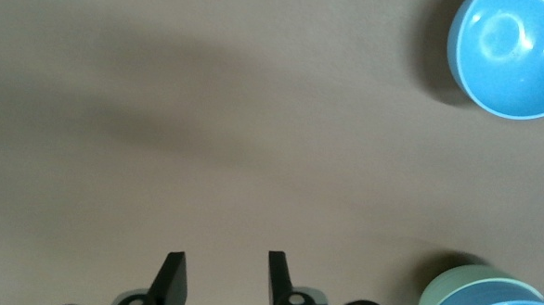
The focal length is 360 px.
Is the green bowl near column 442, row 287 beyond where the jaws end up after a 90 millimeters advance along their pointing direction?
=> yes
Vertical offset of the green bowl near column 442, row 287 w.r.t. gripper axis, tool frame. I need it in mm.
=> down: 122
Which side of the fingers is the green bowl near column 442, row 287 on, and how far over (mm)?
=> right: 218
